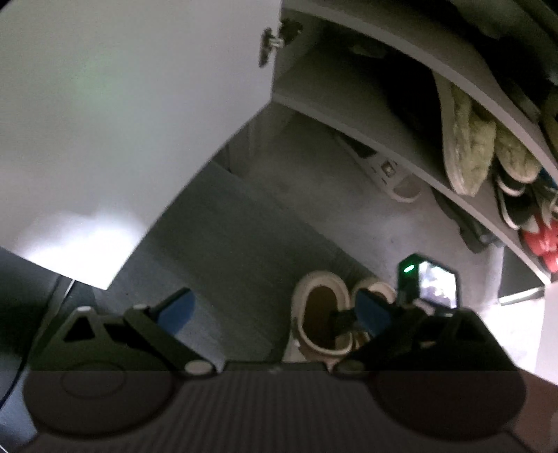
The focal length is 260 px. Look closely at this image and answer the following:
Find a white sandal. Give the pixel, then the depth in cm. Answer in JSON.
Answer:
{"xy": [394, 171], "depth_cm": 58.0}

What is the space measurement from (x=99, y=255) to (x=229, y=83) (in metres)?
0.265

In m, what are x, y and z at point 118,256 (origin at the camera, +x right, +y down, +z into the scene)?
(-0.203, 0.031, 0.282)

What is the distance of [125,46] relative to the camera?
0.133 m

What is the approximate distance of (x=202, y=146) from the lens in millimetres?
331

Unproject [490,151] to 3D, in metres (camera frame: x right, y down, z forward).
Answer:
(0.356, -0.136, 0.312)

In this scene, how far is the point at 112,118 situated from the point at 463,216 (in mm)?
755

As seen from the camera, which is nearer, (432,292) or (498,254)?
(432,292)

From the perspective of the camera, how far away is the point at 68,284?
41.1cm

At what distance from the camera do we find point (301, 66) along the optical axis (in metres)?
0.457

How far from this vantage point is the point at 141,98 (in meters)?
0.187

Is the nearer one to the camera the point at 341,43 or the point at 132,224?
the point at 132,224

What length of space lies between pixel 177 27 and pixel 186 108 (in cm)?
10.1

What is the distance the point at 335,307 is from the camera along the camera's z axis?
0.448 m

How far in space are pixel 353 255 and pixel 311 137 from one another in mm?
320

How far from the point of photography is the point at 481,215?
0.380 meters

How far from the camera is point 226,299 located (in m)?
0.471

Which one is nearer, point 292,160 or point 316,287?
point 316,287

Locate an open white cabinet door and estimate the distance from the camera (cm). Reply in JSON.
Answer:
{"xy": [105, 122], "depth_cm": 16.5}
